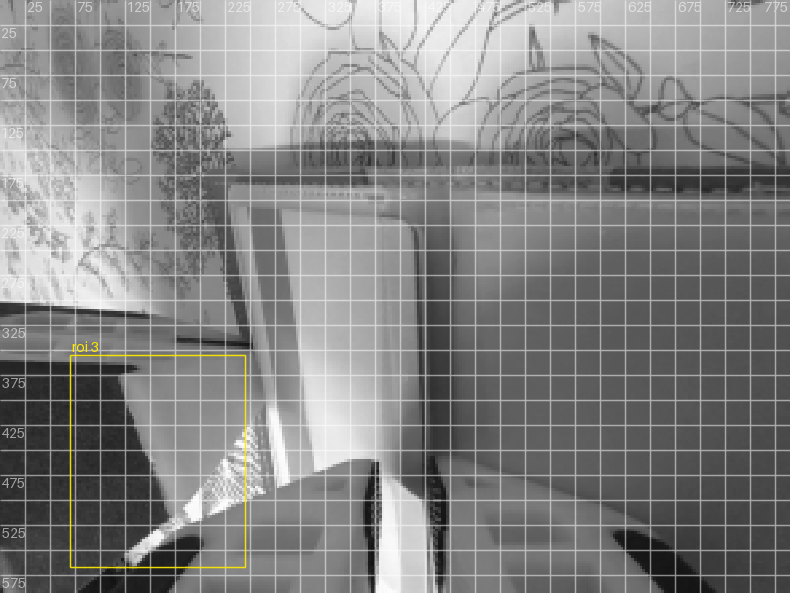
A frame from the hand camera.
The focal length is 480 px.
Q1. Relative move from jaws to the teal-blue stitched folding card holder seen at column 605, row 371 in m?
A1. For the jaws to reach the teal-blue stitched folding card holder seen at column 605, row 371, they need to travel 0.027 m right, 0.034 m up and 0.014 m back.

